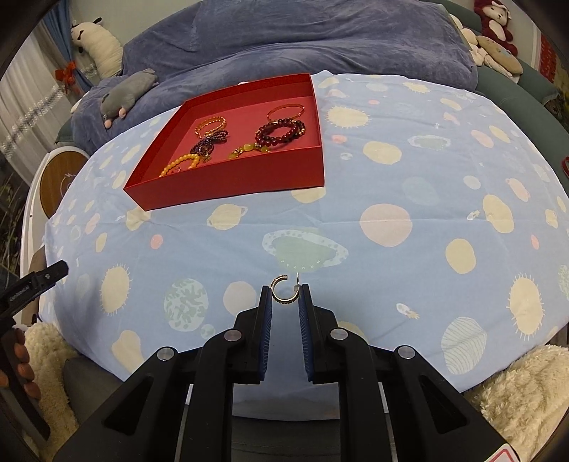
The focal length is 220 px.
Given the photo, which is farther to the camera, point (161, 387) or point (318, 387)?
point (318, 387)

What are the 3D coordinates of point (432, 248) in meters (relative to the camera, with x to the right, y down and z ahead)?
(0.128, 0.008, 0.160)

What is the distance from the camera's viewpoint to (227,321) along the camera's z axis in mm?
165

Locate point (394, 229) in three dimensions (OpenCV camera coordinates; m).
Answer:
(0.096, -0.009, 0.177)

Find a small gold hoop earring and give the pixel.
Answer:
[283, 290]

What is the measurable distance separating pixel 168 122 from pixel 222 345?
36.8 centimetres

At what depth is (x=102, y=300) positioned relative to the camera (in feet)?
0.647

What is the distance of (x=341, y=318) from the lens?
0.494ft

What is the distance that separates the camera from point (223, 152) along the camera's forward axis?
282 millimetres

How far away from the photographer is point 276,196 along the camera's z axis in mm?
220

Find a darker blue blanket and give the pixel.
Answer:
(320, 39)

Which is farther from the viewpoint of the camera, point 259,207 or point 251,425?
point 259,207

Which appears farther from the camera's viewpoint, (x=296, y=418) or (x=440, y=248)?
(x=440, y=248)

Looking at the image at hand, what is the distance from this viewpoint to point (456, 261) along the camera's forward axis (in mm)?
149

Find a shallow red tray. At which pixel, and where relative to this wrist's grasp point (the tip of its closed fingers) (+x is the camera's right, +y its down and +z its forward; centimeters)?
(228, 185), offset (-6.0, -9.2, 8.7)

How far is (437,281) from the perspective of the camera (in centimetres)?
14.6

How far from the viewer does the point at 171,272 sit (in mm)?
198

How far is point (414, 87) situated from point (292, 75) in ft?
0.861

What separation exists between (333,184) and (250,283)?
125mm
